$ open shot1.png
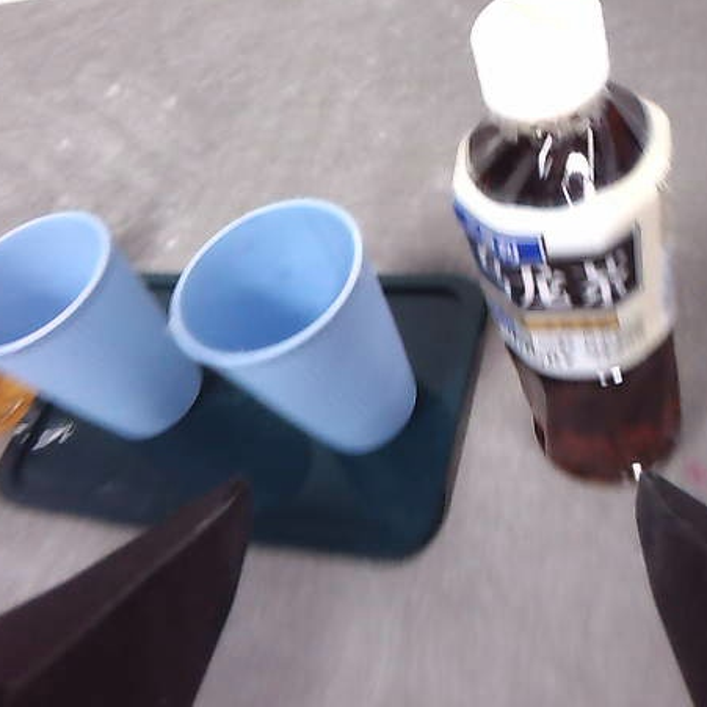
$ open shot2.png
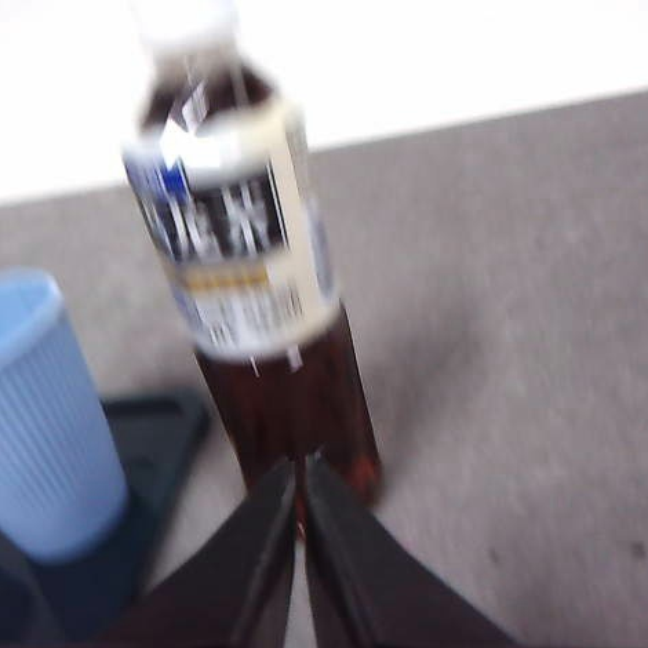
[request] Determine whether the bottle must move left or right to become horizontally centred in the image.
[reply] right
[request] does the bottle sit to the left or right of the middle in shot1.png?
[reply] right
